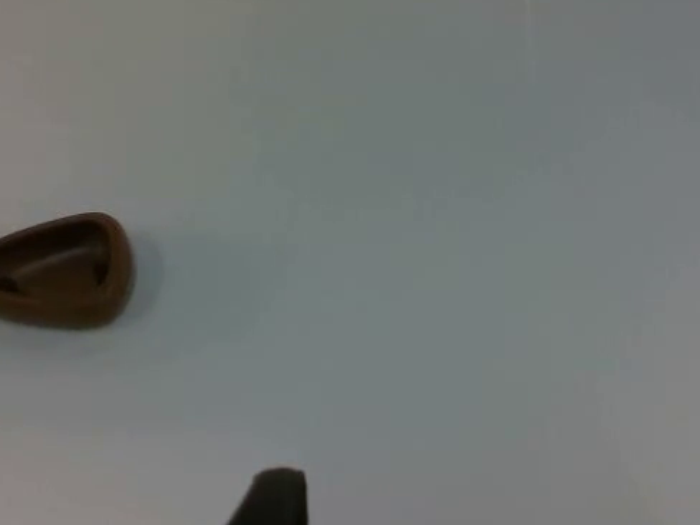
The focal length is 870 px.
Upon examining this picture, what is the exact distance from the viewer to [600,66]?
63.1cm

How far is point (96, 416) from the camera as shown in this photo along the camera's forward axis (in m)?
0.449

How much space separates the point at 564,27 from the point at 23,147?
399mm

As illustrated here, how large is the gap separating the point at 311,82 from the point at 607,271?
10.12 inches

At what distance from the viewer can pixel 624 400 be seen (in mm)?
442

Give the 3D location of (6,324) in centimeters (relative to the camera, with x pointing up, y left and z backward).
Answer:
(-3.5, 19.4, -49.4)

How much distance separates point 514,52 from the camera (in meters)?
0.647

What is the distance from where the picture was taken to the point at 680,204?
53.5 cm

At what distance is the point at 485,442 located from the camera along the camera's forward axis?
42.9 cm

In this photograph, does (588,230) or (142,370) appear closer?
(142,370)

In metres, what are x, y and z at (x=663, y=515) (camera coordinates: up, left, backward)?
(-0.116, -0.143, -0.399)

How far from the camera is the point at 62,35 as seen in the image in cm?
68.6

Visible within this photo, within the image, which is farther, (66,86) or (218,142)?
(66,86)

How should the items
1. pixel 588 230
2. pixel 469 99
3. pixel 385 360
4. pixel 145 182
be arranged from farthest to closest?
1. pixel 469 99
2. pixel 145 182
3. pixel 588 230
4. pixel 385 360

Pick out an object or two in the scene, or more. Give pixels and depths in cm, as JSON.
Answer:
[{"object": "cup", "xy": [45, 273], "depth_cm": 50.9}]

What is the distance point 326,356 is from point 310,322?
26 millimetres

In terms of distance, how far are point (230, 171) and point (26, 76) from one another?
0.636 ft

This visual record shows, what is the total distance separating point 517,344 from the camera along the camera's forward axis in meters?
0.468
